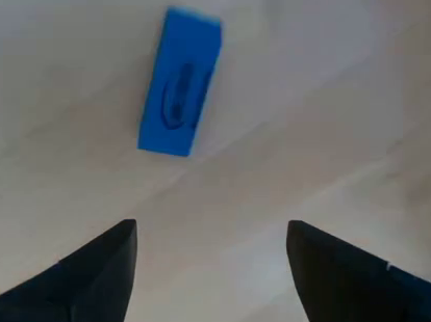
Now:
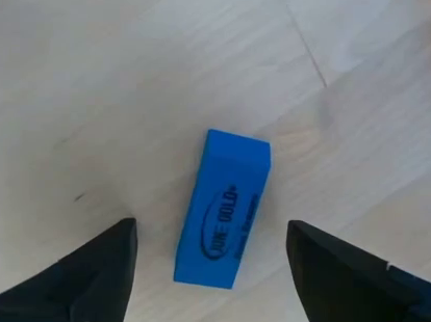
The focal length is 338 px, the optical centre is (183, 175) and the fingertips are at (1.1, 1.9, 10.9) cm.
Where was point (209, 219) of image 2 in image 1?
[168, 93]
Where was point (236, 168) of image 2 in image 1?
[191, 47]
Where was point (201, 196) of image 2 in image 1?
[161, 74]
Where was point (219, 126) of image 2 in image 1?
[178, 5]
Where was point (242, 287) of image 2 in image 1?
[197, 155]
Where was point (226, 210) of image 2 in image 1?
[183, 84]
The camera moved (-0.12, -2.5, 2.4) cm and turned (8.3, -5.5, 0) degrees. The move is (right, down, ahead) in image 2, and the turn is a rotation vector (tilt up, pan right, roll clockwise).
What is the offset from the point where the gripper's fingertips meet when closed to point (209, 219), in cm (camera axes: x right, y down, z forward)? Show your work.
Same point in image 1: (168, 93)
Lens distortion: small
With the camera's turn undone = (168, 93) rotated by (-8.3, 5.5, 0) degrees = (200, 143)
Disparity in y = 143 - 219 = -76 px
Pixels from centre = 143 - 175 = -32 px
Depth = (focal length * move down - pixels from centre * move ahead) / disparity = (338 * (-2.5) - (-32) * 2.4) / (-76) = (-845 - (-76.8)) / (-76) = -768.2 / (-76) = 10.1 cm
Right of the camera = (x - centre x) * depth / focal length = (209 - 183) * 10.1 / 338 = 0.8 cm
Down from the camera = (y - centre y) * depth / focal length = (219 - 175) * 10.1 / 338 = 1.3 cm
Offset = (right, down, depth) - fingertips = (0.8, 1.3, 10.1) - (1.1, 1.9, 10.9) = (-0.3, -0.6, -0.8) cm
Is that point where the fingertips would close? yes
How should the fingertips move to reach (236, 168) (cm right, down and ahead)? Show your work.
Same point in image 1: (191, 47)
Lens distortion: small
With the camera's turn undone = (191, 47) rotated by (-8.3, 5.5, 0) degrees = (223, 100)
Disparity in y = 100 - 168 = -68 px
Pixels from centre = 100 - 175 = -75 px
Depth = (focal length * move down - pixels from centre * move ahead) / disparity = (338 * (-2.5) - (-75) * 2.4) / (-68) = (-845 - (-180)) / (-68) = -665 / (-68) = 9.8 cm
Right of the camera = (x - centre x) * depth / focal length = (236 - 183) * 9.8 / 338 = 1.5 cm
Down from the camera = (y - centre y) * depth / focal length = (168 - 175) * 9.8 / 338 = -0.2 cm
Offset = (right, down, depth) - fingertips = (1.5, -0.2, 9.8) - (1.1, 1.9, 10.9) = (0.4, -2.1, -1.1) cm
Is that point where the fingertips would close? no
